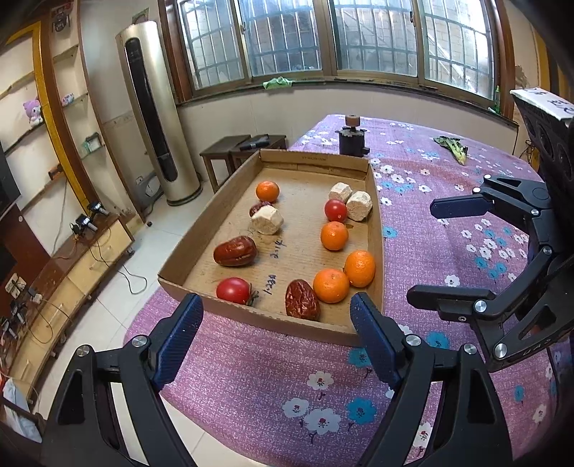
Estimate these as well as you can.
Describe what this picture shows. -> Black robot grippers surround a table with a floral purple cloth, on which a shallow cardboard box holds orange and red fruits, wrinkled dark-red items and pale chunks, in a room with large windows and shelves.
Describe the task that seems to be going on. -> Robot grippers appear to be set up to pick up or sort the items in the shallow box on the table.
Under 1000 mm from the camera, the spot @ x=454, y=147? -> yes
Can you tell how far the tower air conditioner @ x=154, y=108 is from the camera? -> about 1318 mm
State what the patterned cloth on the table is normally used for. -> Covering and protecting the table
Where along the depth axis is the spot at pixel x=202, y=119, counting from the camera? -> about 1675 mm
